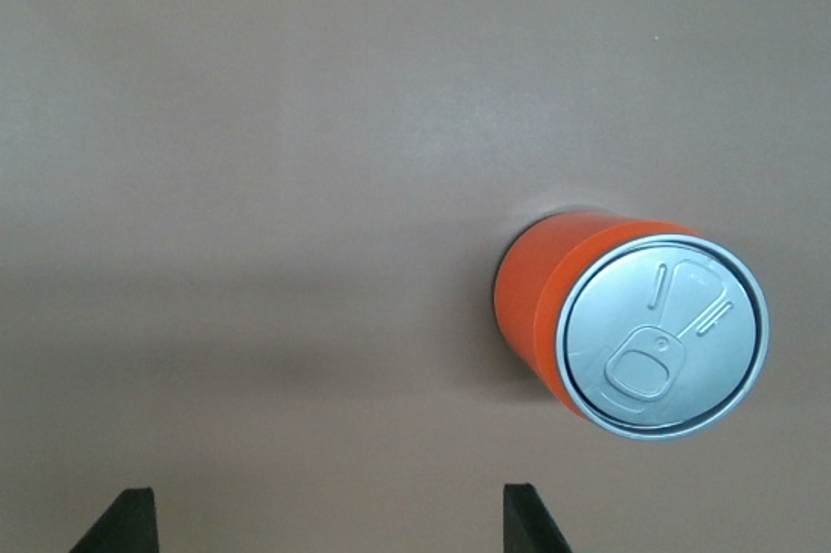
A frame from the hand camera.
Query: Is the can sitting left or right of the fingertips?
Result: Should be right.
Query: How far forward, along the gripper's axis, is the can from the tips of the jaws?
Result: The can is 28.0 centimeters ahead.
